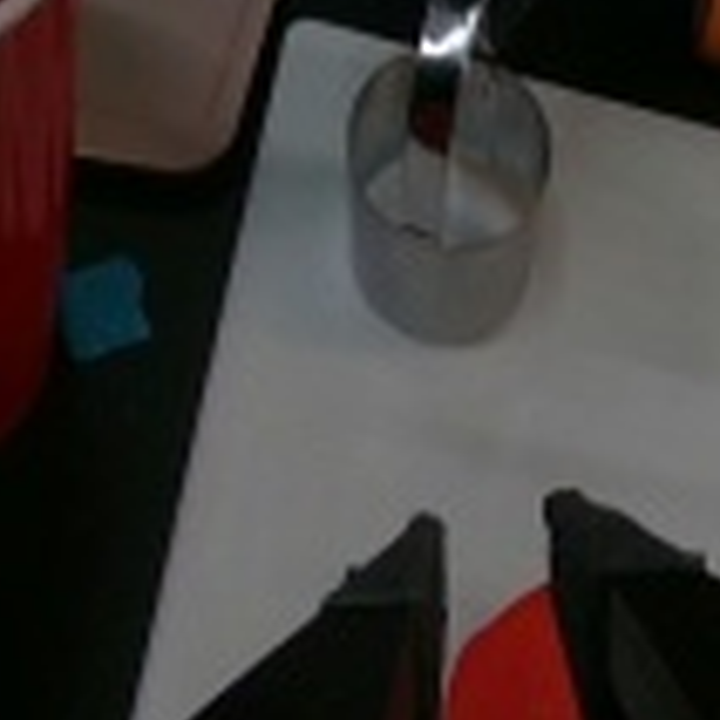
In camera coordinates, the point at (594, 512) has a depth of 131 millimeters.
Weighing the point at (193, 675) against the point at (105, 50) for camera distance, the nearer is the point at (193, 675).
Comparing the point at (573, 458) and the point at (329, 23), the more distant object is the point at (329, 23).
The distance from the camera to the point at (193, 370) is 286 millimeters.
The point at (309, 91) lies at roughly 343 millimeters from the camera.
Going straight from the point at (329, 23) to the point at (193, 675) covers 182 millimeters.
